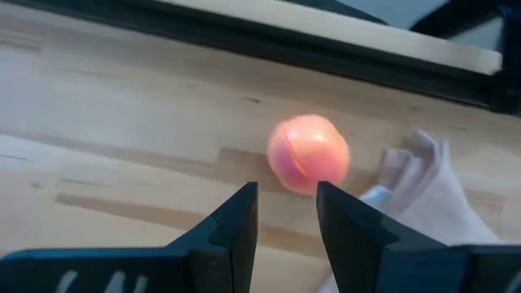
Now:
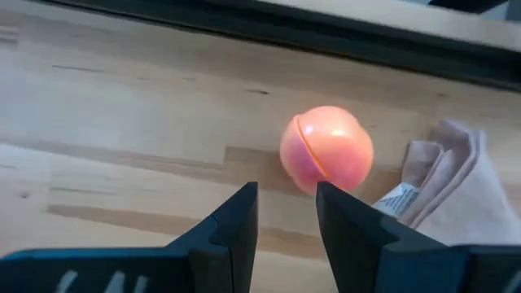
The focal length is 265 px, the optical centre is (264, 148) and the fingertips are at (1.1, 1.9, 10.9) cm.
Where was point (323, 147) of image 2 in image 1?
[305, 151]
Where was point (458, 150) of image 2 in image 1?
[425, 158]
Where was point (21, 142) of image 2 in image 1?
[34, 137]
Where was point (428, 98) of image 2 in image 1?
[402, 110]
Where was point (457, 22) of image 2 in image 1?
[429, 46]
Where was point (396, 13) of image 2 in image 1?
[375, 36]
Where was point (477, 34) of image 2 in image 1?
[447, 57]
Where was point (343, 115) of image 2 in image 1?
[324, 122]
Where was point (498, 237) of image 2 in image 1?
[460, 236]
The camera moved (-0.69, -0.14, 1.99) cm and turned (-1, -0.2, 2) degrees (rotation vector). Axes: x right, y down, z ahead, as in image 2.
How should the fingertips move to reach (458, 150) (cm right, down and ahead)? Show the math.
Same point in image 1: (425, 158)
Lens distortion: small
Without the rotation = (425, 158) rotated by (1, 0.2, -2) degrees = (426, 148)
Parallax in x = 426 - 458 = -32 px
Pixels from centre = 426 - 264 = 162 px
Depth = (focal length * move right - pixels from centre * move ahead) / parallax = (265 * (-0.69) - 162 * 1.99) / (-32) = (-182.85 - 322.38) / (-32) = -505.23 / (-32) = 15.8 cm
Right of the camera = (x - centre x) * depth / focal length = (458 - 264) * 15.8 / 265 = 11.6 cm
Down from the camera = (y - centre y) * depth / focal length = (150 - 148) * 15.8 / 265 = 0.1 cm
From the fingertips = (right, down, depth) - fingertips = (11.6, 0.1, 15.8) - (1.1, 1.9, 10.9) = (10.5, -1.8, 4.9) cm
Would closing now pinch that exact spot? no
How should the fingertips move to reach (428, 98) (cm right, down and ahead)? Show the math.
Same point in image 1: (402, 110)
Lens distortion: small
Without the rotation = (402, 110) rotated by (1, 0.2, -2) degrees = (402, 100)
Parallax in x = 402 - 428 = -26 px
Pixels from centre = 402 - 264 = 138 px
Depth = (focal length * move right - pixels from centre * move ahead) / parallax = (265 * (-0.69) - 138 * 1.99) / (-26) = (-182.85 - 274.62) / (-26) = -457.47 / (-26) = 17.6 cm
Right of the camera = (x - centre x) * depth / focal length = (428 - 264) * 17.6 / 265 = 10.9 cm
Down from the camera = (y - centre y) * depth / focal length = (98 - 148) * 17.6 / 265 = -3.3 cm
From the fingertips = (right, down, depth) - fingertips = (10.9, -3.3, 17.6) - (1.1, 1.9, 10.9) = (9.8, -5.2, 6.7) cm
Would closing now pinch that exact spot? no
